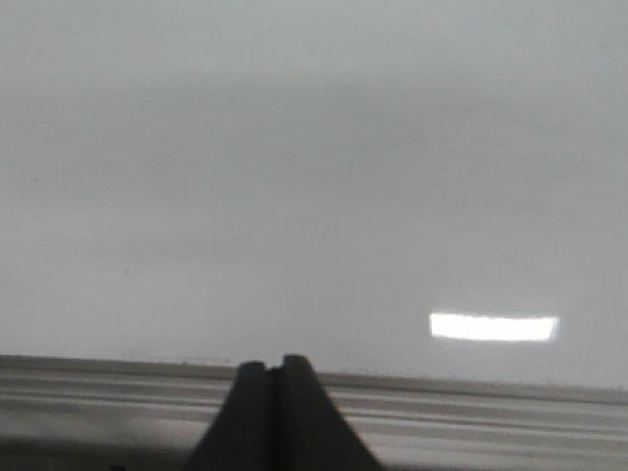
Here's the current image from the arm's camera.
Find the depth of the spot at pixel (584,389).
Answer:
14.0 centimeters.
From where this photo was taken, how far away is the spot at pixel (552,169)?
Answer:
15.6 centimeters.
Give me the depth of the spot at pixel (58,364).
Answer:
14.6 centimeters.
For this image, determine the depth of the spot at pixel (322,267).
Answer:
15.1 centimeters.
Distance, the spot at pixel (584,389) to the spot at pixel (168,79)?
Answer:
11.3 centimeters.
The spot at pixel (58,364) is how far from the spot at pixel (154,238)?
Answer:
3.5 centimeters.
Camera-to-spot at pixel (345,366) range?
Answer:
14.7 centimeters.
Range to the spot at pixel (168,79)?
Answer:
15.4 centimeters.
